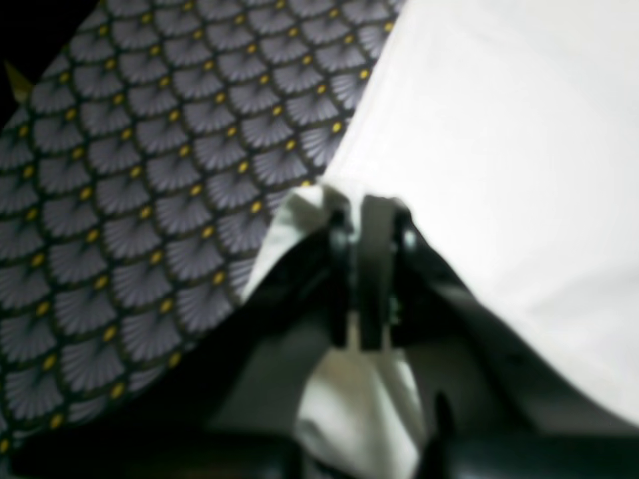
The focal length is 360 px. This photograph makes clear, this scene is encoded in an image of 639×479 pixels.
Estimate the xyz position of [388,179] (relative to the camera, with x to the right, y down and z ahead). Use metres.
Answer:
(0.039, -0.034, 0.199)

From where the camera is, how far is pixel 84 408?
0.183 m

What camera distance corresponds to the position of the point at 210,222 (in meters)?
0.206

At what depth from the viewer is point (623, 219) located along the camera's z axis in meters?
0.166

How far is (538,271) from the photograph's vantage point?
0.542 feet

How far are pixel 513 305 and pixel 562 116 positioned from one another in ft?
0.384

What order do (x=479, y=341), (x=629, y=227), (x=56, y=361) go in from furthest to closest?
(x=56, y=361) > (x=629, y=227) > (x=479, y=341)

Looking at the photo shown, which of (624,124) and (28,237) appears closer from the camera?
(624,124)

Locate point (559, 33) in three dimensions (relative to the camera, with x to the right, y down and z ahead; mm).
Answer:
(154, -133, 215)

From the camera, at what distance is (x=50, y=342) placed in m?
0.197

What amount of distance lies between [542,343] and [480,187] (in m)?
0.084

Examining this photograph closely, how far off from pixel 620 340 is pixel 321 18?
0.258 metres

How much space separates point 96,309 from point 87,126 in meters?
0.119

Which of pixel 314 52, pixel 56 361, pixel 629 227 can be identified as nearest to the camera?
pixel 629 227

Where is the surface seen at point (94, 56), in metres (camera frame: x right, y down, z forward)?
(-0.150, -0.124, 0.264)

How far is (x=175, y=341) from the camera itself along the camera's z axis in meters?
0.185

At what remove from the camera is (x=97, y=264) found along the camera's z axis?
209mm

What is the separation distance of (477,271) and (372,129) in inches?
4.01

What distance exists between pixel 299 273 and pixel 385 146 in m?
0.143

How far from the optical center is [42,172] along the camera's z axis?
0.236 metres

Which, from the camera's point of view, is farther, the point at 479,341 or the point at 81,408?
the point at 81,408

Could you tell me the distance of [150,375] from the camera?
0.594 feet

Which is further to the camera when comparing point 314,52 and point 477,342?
point 314,52
